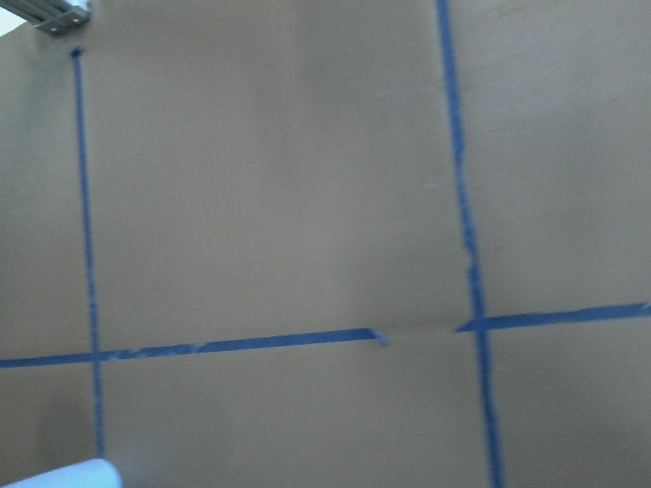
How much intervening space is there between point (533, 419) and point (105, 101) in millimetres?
506

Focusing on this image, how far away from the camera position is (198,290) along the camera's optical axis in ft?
1.48

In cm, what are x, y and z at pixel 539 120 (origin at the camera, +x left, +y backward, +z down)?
(-16.8, -37.0, -9.6)

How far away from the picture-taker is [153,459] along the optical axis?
0.45 m

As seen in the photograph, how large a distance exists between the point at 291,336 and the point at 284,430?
8.2 cm

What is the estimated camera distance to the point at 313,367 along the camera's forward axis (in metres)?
0.41

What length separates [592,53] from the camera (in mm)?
362

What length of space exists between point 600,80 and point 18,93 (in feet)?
1.95

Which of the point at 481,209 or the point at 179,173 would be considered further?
the point at 179,173

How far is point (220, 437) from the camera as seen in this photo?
0.43m

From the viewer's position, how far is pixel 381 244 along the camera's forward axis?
0.40 metres

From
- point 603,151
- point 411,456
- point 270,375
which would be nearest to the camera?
point 603,151

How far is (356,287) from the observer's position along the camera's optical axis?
15.90 inches

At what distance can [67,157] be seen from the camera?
510 mm

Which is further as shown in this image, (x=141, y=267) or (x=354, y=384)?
(x=141, y=267)

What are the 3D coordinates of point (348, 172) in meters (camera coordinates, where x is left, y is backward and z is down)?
(-0.019, -0.413, -0.062)

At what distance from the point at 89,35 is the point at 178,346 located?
0.35 m

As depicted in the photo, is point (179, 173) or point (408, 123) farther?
point (179, 173)

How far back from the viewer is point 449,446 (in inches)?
14.63

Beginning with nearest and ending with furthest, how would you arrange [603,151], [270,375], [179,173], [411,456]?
[603,151] < [411,456] < [270,375] < [179,173]

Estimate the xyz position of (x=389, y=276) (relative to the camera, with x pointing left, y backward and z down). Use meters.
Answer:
(-0.052, -0.396, 0.028)

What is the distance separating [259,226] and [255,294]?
0.206ft

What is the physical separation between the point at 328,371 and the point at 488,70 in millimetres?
285
